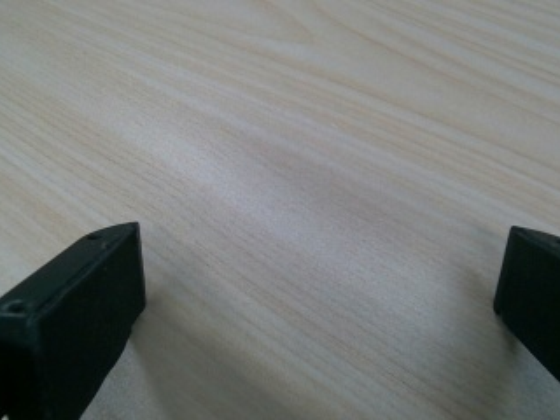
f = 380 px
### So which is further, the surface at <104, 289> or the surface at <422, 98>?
the surface at <422, 98>

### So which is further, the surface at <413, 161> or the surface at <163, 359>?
the surface at <413, 161>

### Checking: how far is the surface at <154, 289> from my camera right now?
10.3 cm

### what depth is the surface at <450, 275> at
10.3 cm

